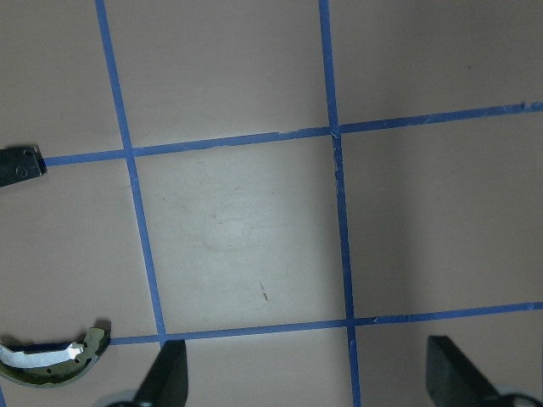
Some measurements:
**How far does the camera sit from the surface at (65,48) (inches)? Answer in a sentence.**
Relative to the camera, the surface at (65,48) sits at a depth of 17.2 inches.

**How far is the surface at (361,374) from me, looking through this camera (inches)? Answer in a sentence.**
Looking through the camera, the surface at (361,374) is about 20.0 inches away.

**How far is the surface at (2,60) to the surface at (326,211) (inches)? Answer in a sentence.**
The surface at (2,60) and the surface at (326,211) sit about 16.0 inches from each other.

**What depth would a depth sensor at the camera report for the surface at (326,211) (inches)? Answer in a sentence.**
The distance between the lens and the surface at (326,211) is 18.3 inches.

